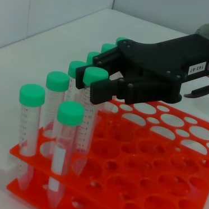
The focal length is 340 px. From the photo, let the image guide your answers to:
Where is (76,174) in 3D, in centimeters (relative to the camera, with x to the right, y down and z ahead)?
(-2.5, 6.1, 29.3)

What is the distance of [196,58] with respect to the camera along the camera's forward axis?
1.073 feet

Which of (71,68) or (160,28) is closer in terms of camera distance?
(71,68)

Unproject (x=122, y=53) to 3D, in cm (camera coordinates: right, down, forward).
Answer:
(1.7, -4.9, 32.6)

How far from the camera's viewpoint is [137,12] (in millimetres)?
953

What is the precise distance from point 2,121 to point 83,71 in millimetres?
164

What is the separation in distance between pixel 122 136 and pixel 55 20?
445 mm

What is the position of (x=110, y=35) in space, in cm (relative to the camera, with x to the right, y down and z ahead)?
(1.2, -15.6, 77.9)

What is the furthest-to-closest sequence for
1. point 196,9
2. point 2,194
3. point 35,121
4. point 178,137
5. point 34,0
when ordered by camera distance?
point 196,9 → point 34,0 → point 178,137 → point 2,194 → point 35,121

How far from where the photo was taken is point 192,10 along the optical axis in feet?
2.928

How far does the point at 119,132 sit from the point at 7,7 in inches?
13.09

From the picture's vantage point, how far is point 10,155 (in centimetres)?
37.0

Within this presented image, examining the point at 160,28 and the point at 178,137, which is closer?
the point at 178,137

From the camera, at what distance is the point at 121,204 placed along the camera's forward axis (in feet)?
0.893

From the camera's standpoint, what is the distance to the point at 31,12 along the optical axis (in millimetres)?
641

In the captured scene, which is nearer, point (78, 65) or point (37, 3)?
point (78, 65)

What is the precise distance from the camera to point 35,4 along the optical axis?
0.642m

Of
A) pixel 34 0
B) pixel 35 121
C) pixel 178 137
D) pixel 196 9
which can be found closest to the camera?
pixel 35 121

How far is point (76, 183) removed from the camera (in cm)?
28.3

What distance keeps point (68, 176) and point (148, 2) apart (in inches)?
29.07

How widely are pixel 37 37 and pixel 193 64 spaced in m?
0.416

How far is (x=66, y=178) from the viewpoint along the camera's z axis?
0.284 metres

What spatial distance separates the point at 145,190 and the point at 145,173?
2.5 cm
